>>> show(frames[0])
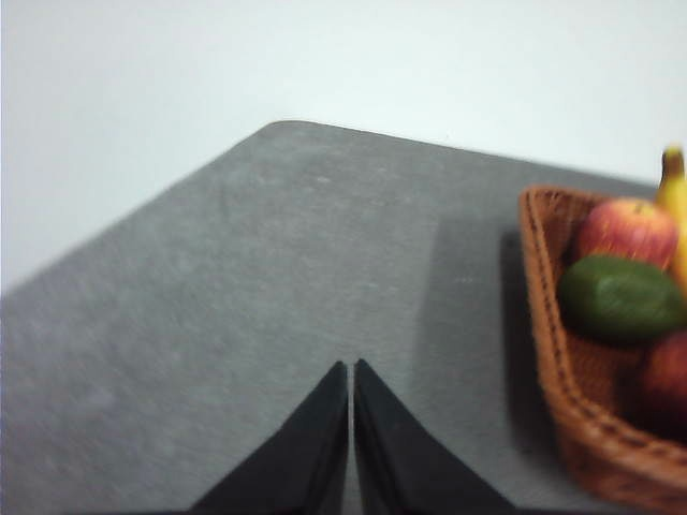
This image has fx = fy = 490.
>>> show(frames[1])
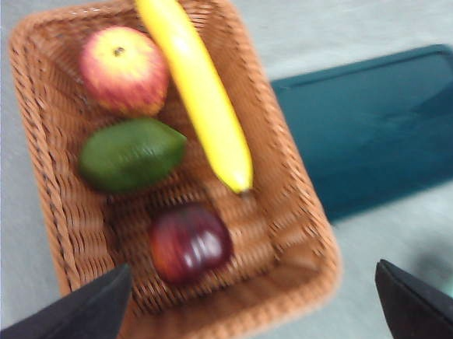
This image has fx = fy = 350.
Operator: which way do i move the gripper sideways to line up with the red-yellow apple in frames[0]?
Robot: Right
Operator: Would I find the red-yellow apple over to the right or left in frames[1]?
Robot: Left
